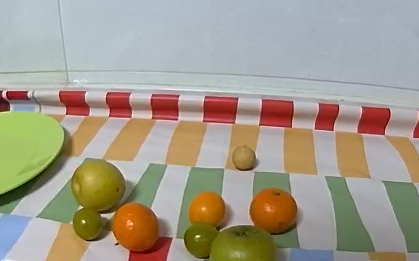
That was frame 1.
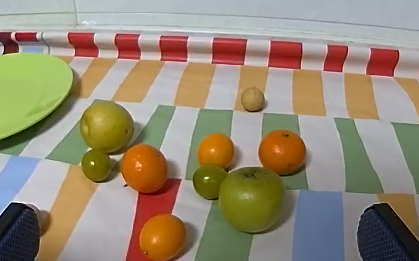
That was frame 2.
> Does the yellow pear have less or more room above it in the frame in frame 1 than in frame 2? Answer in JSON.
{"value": "more"}
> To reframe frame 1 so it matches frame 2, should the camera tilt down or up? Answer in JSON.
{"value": "down"}
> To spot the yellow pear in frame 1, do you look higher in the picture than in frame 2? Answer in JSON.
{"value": "no"}
